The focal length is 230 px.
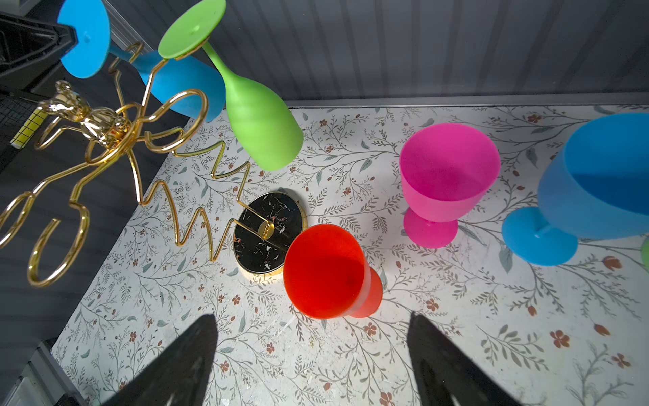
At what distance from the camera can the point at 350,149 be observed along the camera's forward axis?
46.9 centimetres

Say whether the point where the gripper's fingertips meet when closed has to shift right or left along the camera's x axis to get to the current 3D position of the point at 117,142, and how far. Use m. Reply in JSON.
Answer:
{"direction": "left", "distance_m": 0.162}

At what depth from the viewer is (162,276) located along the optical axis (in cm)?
51.2

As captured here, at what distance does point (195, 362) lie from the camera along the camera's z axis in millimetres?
79

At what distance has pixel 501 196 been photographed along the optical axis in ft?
1.096

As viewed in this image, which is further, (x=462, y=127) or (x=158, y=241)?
(x=158, y=241)

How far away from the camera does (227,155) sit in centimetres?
60.4

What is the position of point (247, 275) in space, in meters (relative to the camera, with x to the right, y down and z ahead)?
(-0.124, 0.138, 0.435)

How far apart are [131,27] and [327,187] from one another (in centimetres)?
67.1

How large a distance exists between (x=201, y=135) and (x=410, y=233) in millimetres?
635

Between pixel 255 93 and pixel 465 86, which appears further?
pixel 465 86

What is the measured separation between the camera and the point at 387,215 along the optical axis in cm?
38.5

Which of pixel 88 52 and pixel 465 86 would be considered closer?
pixel 88 52

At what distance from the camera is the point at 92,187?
0.615 meters

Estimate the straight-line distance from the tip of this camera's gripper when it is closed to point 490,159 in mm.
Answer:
220

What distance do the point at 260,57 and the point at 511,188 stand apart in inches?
21.78

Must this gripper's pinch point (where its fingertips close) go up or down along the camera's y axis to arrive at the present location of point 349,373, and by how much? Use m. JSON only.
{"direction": "down", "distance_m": 0.176}

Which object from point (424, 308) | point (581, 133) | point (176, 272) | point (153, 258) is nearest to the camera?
point (581, 133)

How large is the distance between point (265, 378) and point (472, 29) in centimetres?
59.3

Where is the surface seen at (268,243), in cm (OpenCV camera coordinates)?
(-8.2, 7.9, 42.3)

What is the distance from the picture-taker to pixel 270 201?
46.3 cm

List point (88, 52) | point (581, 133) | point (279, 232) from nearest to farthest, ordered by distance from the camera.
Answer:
point (581, 133) → point (88, 52) → point (279, 232)

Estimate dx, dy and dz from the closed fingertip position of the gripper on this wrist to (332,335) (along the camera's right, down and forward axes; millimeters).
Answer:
(31, 142, 246)

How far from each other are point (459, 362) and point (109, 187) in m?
0.852

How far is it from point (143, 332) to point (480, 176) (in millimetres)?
634

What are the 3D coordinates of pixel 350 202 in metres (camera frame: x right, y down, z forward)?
(0.070, 0.007, 0.420)

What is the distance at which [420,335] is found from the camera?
3.29 inches
